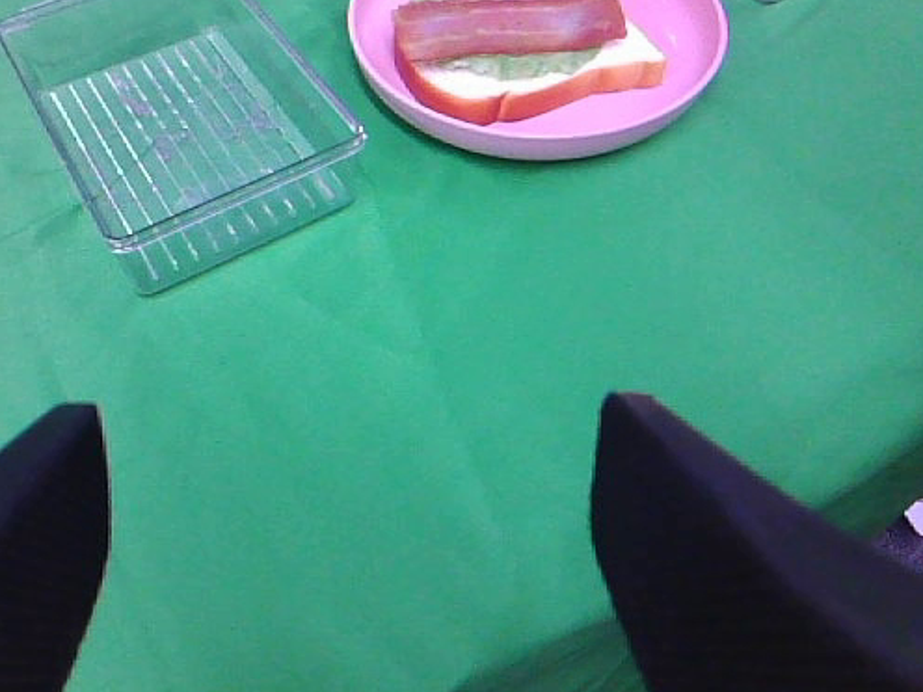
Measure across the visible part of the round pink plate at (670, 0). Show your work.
Real size ≈ 20.7 cm
Edge pixels: (350, 33), (726, 33)
Size in the image = 726 - 350 = 376 px
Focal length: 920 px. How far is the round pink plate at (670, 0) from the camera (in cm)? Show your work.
Depth = focal length · real size / size in the image = 920 · 20.7 / 376 = 50.6 cm
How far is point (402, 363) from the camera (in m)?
0.412
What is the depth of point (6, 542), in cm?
8.8
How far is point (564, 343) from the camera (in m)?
0.416
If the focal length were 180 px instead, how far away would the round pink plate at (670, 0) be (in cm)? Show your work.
Depth = focal length · real size / size in the image = 180 · 20.7 / 376 = 9.9 cm
